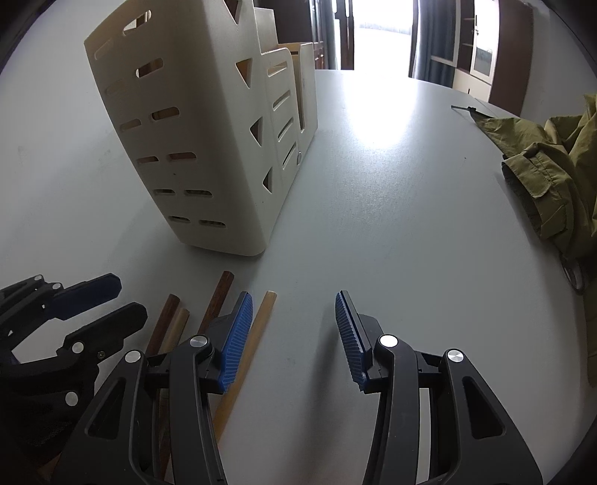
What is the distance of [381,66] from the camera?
7.174 ft

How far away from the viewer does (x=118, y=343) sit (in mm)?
83

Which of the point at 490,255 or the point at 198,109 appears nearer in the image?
the point at 198,109

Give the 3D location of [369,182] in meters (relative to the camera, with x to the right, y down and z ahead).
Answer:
(0.064, -0.055, 0.195)

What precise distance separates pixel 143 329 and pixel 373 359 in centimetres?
14.5

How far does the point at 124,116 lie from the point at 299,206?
0.142 meters

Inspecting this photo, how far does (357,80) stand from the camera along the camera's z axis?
45.9cm

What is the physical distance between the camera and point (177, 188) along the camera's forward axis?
0.112 m

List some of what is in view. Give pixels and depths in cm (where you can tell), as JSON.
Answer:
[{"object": "olive green jacket", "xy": [552, 175]}, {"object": "cream slotted utensil holder", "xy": [209, 142], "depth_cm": 8.5}]

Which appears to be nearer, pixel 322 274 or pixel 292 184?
pixel 322 274

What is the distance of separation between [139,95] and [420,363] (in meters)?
0.159

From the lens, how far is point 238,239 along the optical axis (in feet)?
0.449

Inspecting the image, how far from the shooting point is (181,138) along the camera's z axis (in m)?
0.085

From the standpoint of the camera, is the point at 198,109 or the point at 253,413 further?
the point at 253,413

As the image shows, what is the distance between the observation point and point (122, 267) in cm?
15.8

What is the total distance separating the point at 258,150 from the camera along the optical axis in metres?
0.116

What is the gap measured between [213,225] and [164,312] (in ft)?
0.221

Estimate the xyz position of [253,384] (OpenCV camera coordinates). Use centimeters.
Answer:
(-2.4, 7.5, 10.4)
